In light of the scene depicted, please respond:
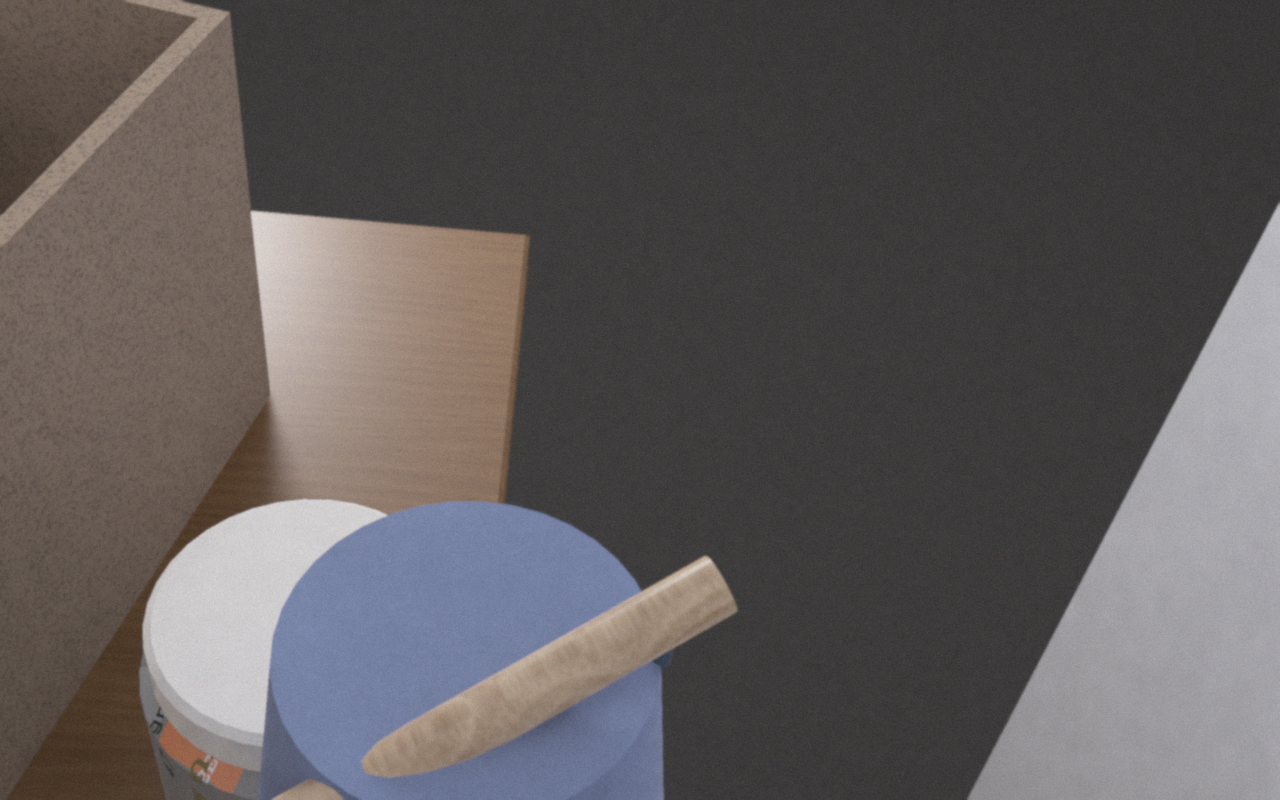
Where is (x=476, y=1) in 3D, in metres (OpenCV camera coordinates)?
(-0.270, -0.658, 2.322)

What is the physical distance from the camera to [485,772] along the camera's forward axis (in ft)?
0.63

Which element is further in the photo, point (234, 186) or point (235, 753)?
point (234, 186)

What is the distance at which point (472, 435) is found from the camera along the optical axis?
1.836 ft

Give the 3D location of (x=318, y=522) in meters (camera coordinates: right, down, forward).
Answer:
(-0.082, 0.031, 0.357)

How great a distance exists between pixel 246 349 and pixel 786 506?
112.1 centimetres

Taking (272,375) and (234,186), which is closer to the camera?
(234,186)

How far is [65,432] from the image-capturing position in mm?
410

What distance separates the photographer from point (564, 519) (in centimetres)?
154.6

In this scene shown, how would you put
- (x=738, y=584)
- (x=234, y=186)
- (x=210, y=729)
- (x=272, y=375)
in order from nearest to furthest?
(x=210, y=729)
(x=234, y=186)
(x=272, y=375)
(x=738, y=584)

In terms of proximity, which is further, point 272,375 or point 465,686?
point 272,375

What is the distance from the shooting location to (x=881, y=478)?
164.2cm

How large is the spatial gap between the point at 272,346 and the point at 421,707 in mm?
411

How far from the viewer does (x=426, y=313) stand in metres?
0.61

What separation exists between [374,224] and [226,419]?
6.08 inches

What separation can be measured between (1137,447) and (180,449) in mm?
1456

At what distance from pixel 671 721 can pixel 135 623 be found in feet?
3.11

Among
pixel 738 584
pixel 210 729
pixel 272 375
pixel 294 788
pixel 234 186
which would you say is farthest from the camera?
pixel 738 584

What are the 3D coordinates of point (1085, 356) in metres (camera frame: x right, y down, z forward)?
(0.583, -0.057, 1.839)

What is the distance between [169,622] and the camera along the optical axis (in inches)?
13.03

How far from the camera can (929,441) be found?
5.560ft

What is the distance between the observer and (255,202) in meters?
1.88

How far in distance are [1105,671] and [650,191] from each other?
4.258 feet
